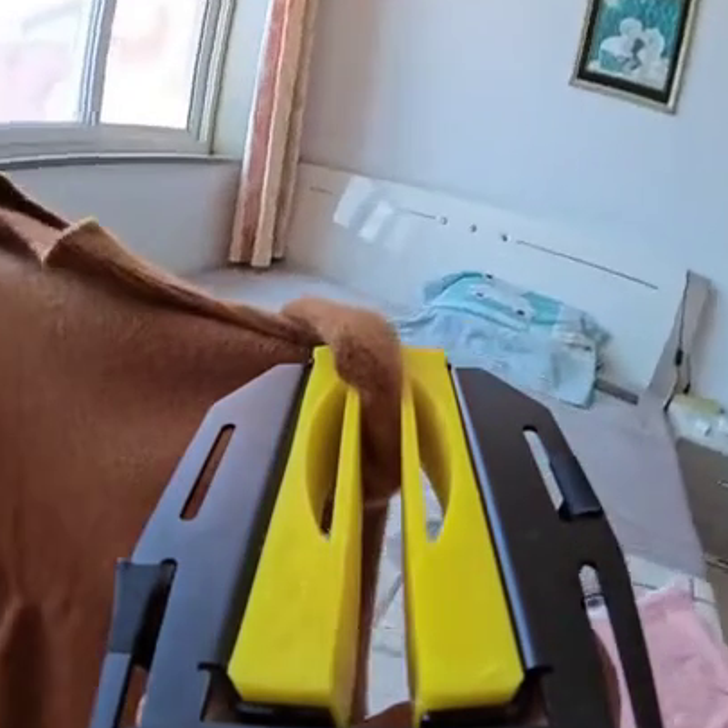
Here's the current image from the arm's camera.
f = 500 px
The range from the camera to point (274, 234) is 243 centimeters.
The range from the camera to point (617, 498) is 118 centimeters.
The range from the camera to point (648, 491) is 123 centimeters.
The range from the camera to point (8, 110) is 147 centimeters.
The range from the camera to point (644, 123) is 188 centimeters.
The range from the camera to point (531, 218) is 217 centimeters.
